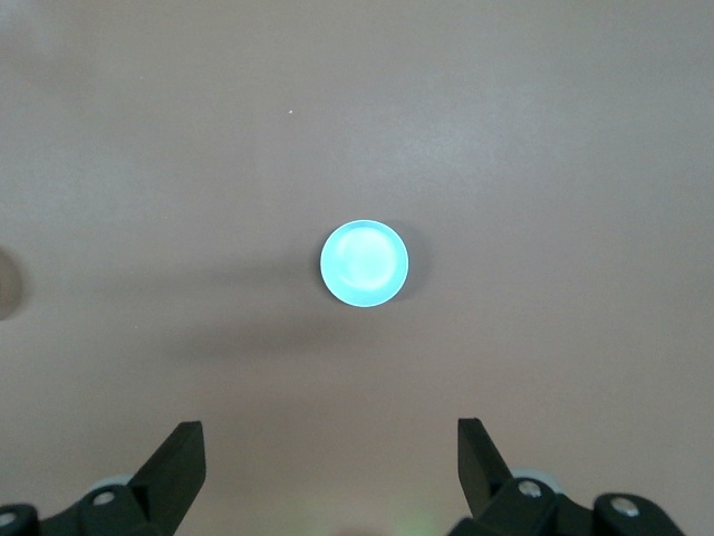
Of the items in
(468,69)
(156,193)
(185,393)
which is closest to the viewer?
(468,69)

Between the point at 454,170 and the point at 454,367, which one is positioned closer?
the point at 454,170

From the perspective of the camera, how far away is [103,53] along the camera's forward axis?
591 millimetres

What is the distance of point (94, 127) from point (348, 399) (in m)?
0.545

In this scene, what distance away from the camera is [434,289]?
2.086 feet

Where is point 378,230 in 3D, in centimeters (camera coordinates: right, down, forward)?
(2.6, -5.5, 60.7)

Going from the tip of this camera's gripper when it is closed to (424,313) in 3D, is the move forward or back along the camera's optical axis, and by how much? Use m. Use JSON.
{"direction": "forward", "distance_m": 0.479}

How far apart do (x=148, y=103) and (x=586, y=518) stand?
67.7cm

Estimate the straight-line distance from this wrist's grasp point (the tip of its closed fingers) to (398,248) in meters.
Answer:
0.456

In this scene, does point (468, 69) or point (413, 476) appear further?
point (413, 476)

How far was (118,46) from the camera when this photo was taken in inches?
23.17

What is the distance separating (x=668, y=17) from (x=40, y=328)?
1.000 metres

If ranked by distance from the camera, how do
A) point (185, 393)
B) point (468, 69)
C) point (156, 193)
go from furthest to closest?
point (185, 393) → point (156, 193) → point (468, 69)

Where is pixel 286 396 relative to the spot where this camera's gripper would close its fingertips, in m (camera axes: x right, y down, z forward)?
(-0.104, 0.139, 0.510)

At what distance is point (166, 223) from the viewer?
24.85 inches

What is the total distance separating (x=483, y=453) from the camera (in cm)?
12.3

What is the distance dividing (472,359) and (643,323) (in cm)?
25.6

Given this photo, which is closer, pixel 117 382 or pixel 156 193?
pixel 156 193

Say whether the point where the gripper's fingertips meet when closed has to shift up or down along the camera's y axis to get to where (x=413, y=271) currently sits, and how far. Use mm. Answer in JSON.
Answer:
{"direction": "up", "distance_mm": 57}

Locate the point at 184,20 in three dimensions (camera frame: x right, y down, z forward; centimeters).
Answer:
(-23.8, -33.8, 58.0)

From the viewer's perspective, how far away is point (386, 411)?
67.3cm

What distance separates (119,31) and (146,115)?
0.113m

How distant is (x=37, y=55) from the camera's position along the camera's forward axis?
1.949 ft

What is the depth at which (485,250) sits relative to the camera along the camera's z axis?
623 millimetres

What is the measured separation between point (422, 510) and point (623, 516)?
702mm

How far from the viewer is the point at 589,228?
611mm

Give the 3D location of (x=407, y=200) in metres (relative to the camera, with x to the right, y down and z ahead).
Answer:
(0.068, -0.098, 0.614)
